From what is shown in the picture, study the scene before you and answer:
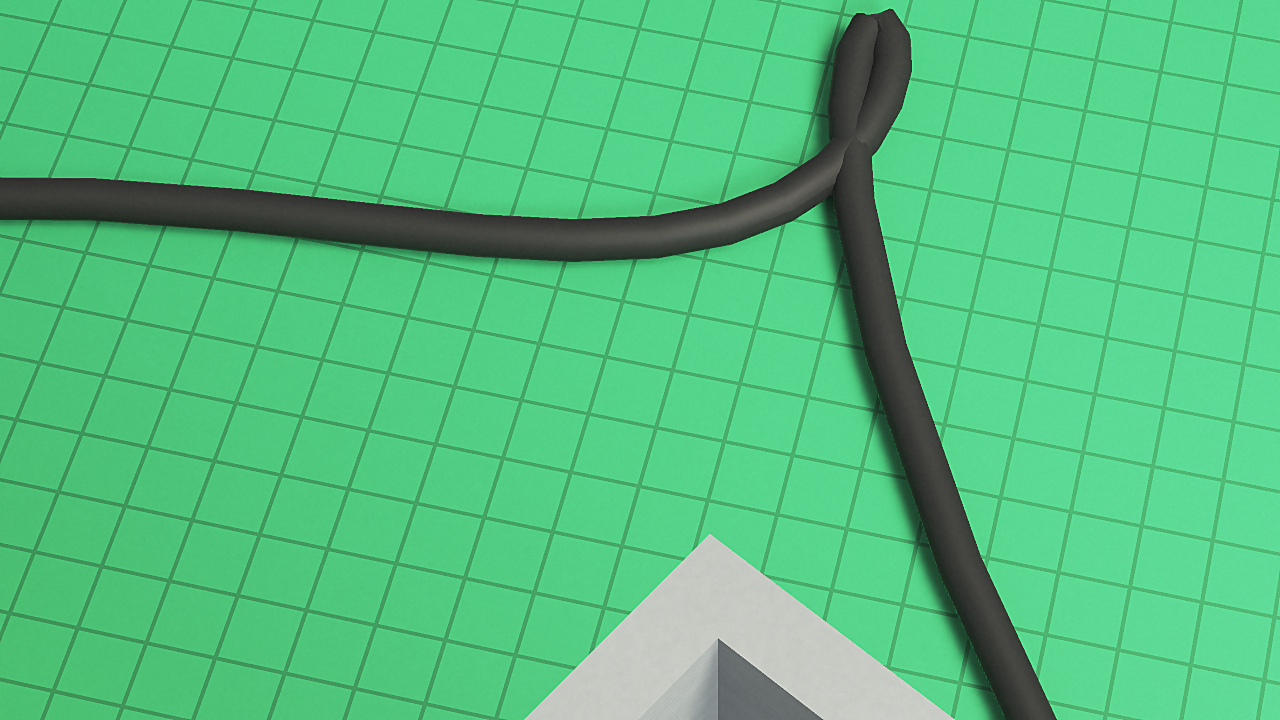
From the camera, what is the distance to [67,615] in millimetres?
418

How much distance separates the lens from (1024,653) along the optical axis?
0.407 meters

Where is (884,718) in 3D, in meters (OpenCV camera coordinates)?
(0.017, 0.025, 0.219)

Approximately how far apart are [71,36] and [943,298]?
135mm

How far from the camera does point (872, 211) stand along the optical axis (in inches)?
17.48

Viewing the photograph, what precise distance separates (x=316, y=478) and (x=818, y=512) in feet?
0.221

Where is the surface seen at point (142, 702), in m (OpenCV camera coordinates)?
(-0.064, 0.044, 0.411)

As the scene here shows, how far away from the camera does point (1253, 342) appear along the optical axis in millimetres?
437

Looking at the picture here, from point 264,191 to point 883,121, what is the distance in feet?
0.289

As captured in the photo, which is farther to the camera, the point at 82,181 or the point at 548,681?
the point at 82,181

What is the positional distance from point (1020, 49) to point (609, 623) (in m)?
0.111

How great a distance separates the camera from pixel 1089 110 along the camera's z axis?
1.507 ft

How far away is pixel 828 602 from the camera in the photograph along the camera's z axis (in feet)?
1.368

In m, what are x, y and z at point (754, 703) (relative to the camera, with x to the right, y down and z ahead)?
(0.008, 0.024, 0.226)

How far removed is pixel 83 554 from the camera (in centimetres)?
42.3

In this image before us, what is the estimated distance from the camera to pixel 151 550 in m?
0.423

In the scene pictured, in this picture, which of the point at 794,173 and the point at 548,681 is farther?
the point at 794,173

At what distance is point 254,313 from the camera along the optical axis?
0.443 metres

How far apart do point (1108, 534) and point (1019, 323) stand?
1.37 inches

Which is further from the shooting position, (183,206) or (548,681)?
(183,206)
